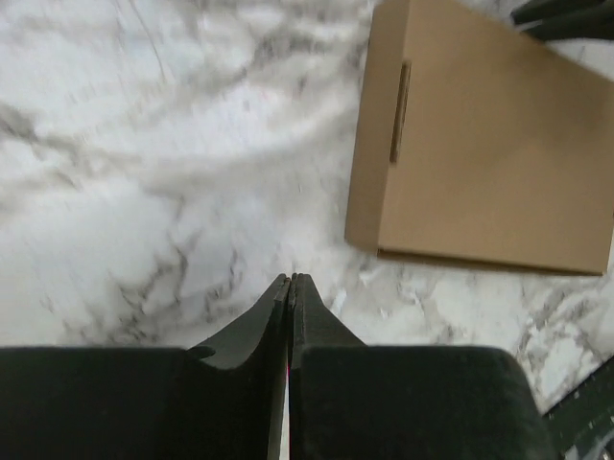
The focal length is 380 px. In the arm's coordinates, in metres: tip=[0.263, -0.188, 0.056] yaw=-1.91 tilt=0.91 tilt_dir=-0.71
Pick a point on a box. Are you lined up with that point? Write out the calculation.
Box: at (484, 152)
Spot straight below the gripper: (258, 268)
Error right in the image: about 0.117 m
Error up in the image: about 0.060 m
Image right, in the arm's axes = (cos(yaw), sin(yaw)) = (cos(-1.91), sin(-1.91)) = (-0.333, -0.943)
Image up, in the arm's axes = (-sin(yaw), cos(yaw)) = (0.943, -0.333)
Move = error right * image right + error up * image up = 0.117 * (-0.333, -0.943) + 0.060 * (0.943, -0.333) = (0.018, -0.130) m
Goal = tip + move = (0.263, -0.188) + (0.018, -0.130) = (0.281, -0.318) m
Distance to move = sqrt(0.018^2 + (-0.130)^2) = 0.131 m
Lined up (within 0.02 m)? 0.131 >= 0.02, so no
